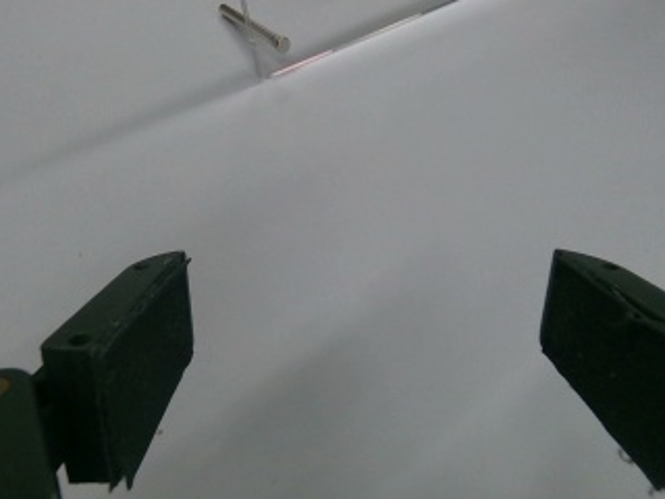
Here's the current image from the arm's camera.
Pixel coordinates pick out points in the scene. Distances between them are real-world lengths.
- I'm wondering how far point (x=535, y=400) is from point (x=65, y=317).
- 15.9 cm
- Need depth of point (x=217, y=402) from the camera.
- 14.0 cm
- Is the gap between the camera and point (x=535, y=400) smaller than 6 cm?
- no
